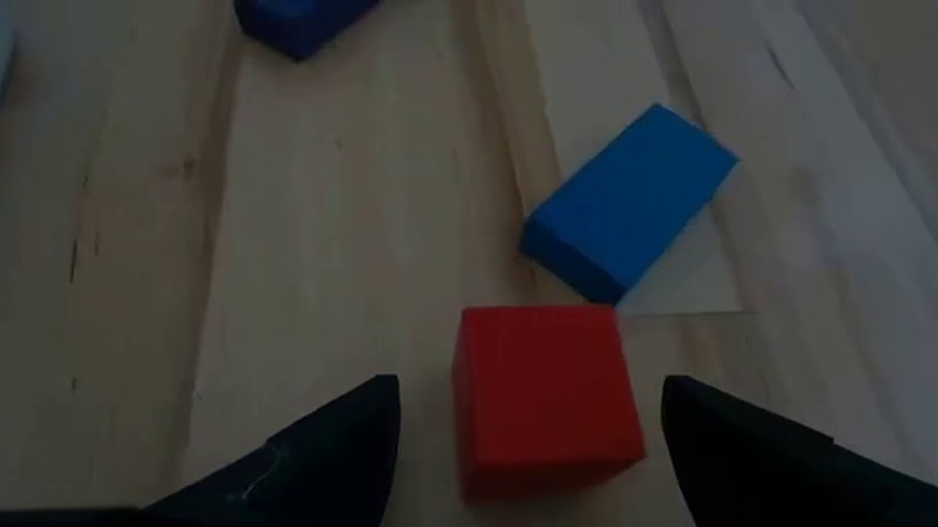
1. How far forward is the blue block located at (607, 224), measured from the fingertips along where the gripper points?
3.8 cm
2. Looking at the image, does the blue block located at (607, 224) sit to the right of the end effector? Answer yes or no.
yes
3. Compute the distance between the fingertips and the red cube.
1.6 cm
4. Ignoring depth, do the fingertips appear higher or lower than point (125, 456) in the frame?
higher
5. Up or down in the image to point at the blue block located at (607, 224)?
up
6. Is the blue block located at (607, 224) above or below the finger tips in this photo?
above
